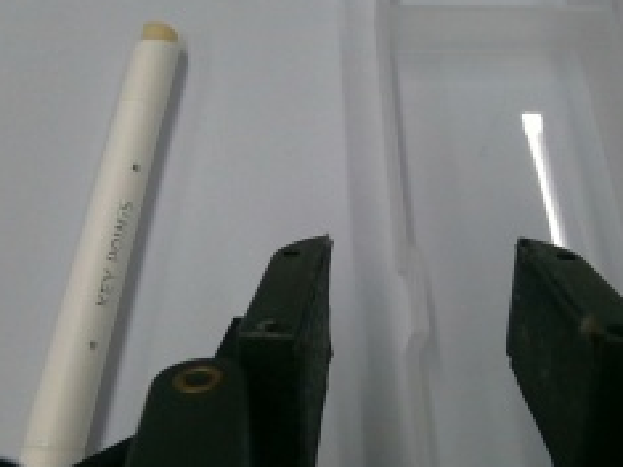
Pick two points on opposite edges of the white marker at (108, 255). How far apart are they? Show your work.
True span ≈ 1.3 cm
Edges: (78, 248), (129, 261)
Span in the image = √((129 − 78)² + (261 − 248)²) = 53 px
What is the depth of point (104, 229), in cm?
14.5
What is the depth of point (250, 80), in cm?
17.7
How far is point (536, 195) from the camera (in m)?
0.170
